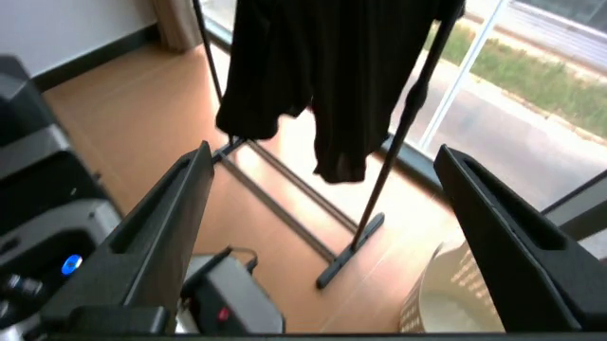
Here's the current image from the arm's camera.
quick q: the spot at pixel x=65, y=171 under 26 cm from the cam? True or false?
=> false
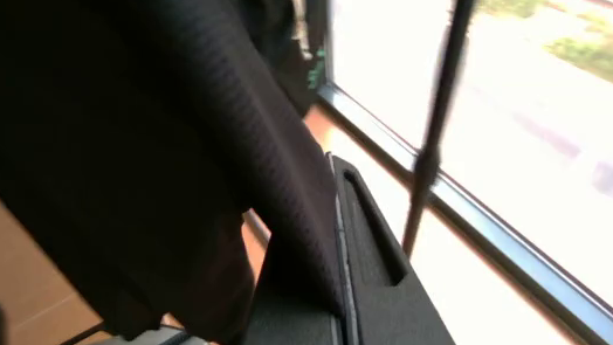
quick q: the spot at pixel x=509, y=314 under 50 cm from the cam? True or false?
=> false
